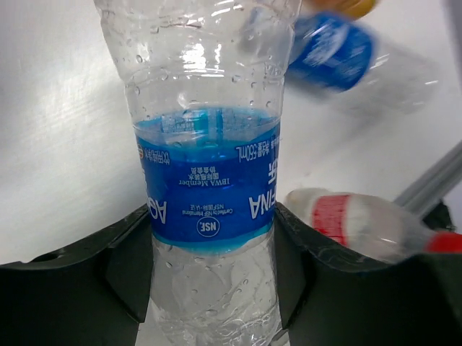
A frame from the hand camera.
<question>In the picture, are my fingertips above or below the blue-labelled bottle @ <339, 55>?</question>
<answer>Below.</answer>
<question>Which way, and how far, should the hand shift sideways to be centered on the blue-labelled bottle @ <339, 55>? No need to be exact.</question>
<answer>Right 11cm.</answer>
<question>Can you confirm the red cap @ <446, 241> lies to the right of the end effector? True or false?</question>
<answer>True.</answer>
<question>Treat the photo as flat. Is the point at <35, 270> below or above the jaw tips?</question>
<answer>Below.</answer>
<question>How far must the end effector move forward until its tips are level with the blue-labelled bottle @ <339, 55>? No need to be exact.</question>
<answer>16cm.</answer>
